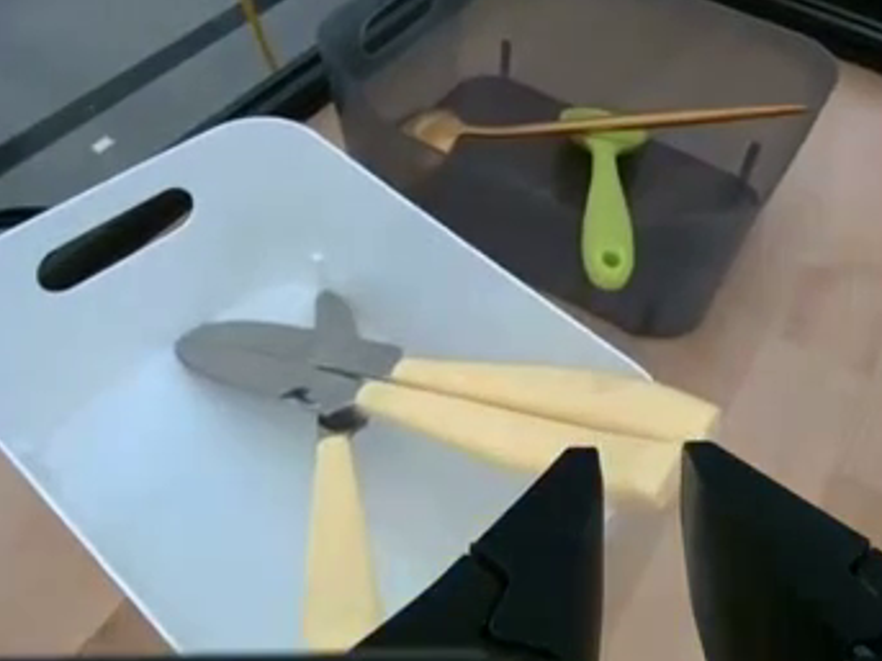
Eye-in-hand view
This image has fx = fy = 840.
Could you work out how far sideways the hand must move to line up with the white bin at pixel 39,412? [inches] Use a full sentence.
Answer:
The side offset from the fingertips to the white bin at pixel 39,412 works out to 7 in left.
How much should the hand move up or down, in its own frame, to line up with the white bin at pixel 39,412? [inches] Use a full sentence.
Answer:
The up/down move of the end effector in its own frame that lines it up with the white bin at pixel 39,412 is 3 in down.
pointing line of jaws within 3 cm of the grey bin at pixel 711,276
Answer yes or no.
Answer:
No.
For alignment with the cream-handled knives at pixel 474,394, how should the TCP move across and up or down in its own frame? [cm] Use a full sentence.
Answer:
The sideways and vertical offset from the gripper's axis to the cream-handled knives at pixel 474,394 is 4 cm left and 5 cm down.
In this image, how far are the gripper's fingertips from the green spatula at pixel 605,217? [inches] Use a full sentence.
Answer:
Right now, the green spatula at pixel 605,217 is 8 in from the gripper tips.
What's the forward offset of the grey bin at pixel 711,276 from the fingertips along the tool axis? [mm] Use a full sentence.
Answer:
Ignoring sideways offset, the grey bin at pixel 711,276 is ahead of the fingertips along the gripper's axis by 233 mm.
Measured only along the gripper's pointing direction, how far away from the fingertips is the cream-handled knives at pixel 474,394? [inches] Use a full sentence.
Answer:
The approach-axis offset between the TCP and the cream-handled knives at pixel 474,394 is 5 in.
